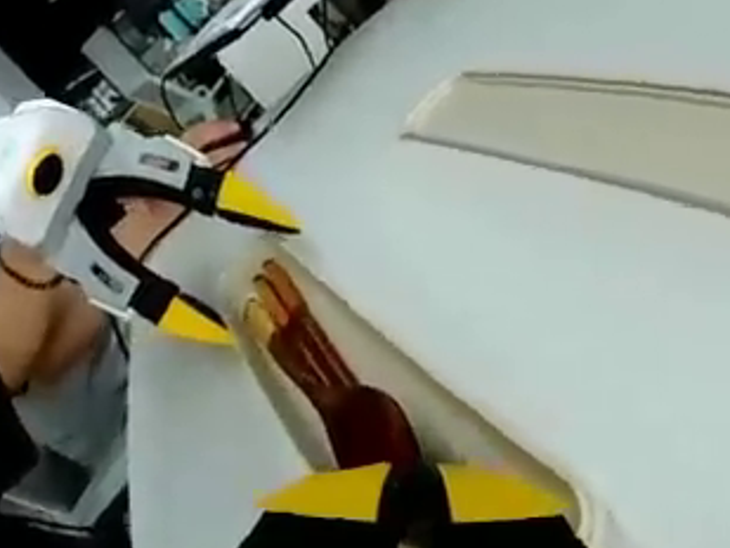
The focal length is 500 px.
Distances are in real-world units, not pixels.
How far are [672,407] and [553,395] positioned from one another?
3.6 cm

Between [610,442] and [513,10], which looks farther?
[513,10]

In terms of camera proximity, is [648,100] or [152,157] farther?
[152,157]

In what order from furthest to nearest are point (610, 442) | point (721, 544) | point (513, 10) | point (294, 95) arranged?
point (294, 95)
point (513, 10)
point (610, 442)
point (721, 544)

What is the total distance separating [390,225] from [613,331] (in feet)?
0.434

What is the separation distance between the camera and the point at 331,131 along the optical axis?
14.86 inches

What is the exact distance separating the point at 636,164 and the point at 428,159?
12.0cm

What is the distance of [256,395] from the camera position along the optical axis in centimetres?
23.4

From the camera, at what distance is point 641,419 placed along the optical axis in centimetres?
11.4

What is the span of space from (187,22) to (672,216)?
4.236 metres

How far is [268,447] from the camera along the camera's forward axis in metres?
0.206

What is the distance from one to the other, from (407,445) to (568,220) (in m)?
0.100

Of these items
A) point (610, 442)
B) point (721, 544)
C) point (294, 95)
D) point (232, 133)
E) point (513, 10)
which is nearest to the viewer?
point (721, 544)

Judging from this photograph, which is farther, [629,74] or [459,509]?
[629,74]

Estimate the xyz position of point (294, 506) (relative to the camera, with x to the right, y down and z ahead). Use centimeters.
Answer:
(-1.4, 4.4, 8.7)

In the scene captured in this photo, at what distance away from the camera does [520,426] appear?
0.138 meters

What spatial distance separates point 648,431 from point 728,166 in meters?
0.095

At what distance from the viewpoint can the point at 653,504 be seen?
0.098m

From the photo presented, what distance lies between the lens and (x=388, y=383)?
0.600 feet

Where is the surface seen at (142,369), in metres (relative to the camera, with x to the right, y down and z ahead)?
(-0.171, 0.074, 0.350)

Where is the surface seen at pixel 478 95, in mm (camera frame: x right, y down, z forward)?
(64, -102, 266)

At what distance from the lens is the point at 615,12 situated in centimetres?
23.0

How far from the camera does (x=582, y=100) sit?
0.203m
